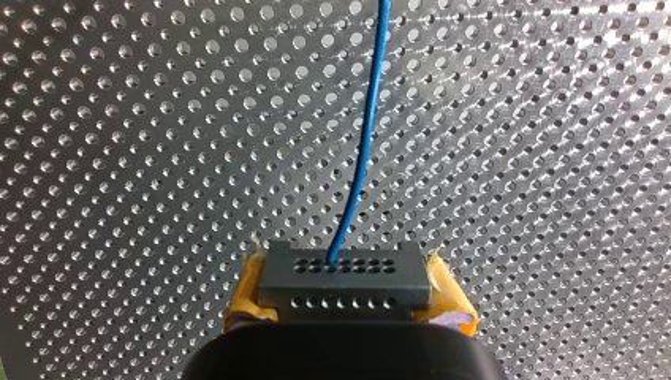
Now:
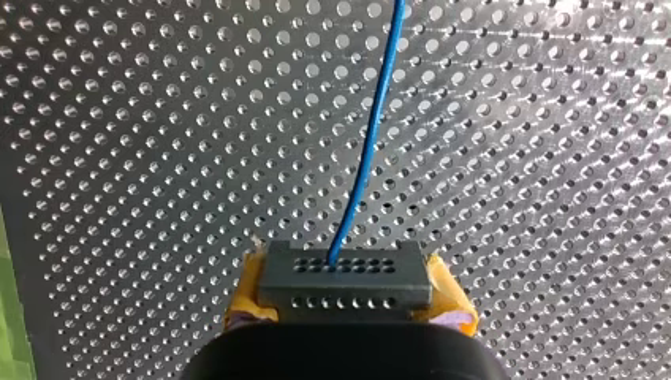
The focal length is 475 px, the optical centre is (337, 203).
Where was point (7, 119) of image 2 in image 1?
out of view
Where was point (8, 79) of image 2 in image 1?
out of view
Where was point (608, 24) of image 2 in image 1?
out of view
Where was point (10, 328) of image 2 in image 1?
out of view
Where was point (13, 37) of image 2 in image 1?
out of view
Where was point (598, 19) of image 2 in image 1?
out of view
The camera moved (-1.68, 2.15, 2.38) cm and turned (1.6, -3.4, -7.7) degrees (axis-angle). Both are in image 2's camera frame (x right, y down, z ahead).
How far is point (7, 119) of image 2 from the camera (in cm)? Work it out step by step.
Same point in image 1: out of view, so can't triangulate
Estimated depth ~ 36.4 cm
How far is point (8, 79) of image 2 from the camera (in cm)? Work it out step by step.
Same point in image 1: out of view, so can't triangulate
Estimated depth ~ 34.9 cm
